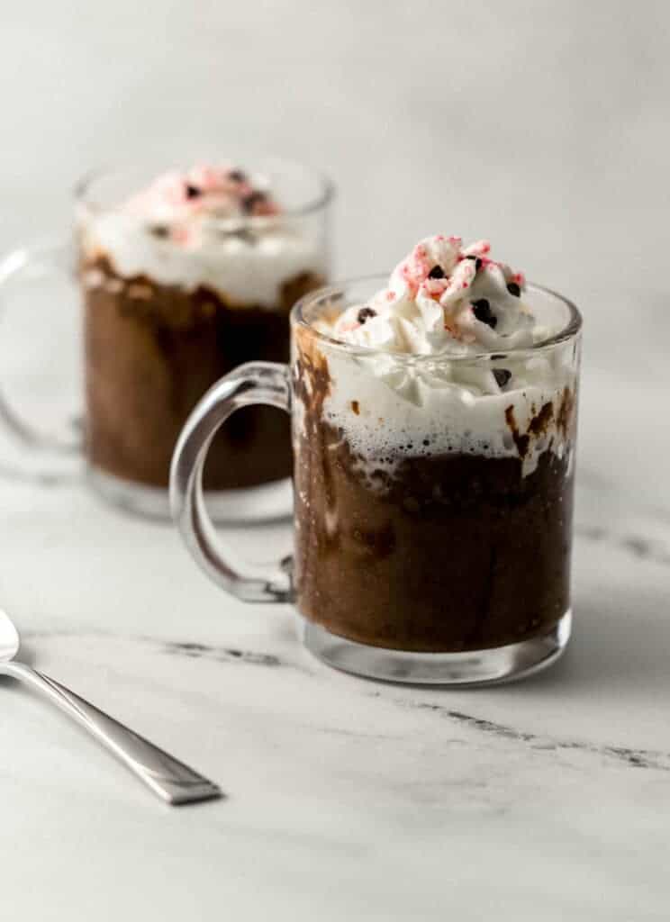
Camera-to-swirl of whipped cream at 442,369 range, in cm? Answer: Roughly 68.0 centimetres
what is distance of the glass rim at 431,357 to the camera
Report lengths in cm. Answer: Roughly 67.8 centimetres
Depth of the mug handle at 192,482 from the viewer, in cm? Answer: Roughly 74.2 centimetres
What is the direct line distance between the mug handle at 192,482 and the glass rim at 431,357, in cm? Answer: Roughly 10.0 centimetres
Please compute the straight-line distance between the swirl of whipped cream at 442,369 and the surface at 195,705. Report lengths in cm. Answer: Roughly 11.9 centimetres
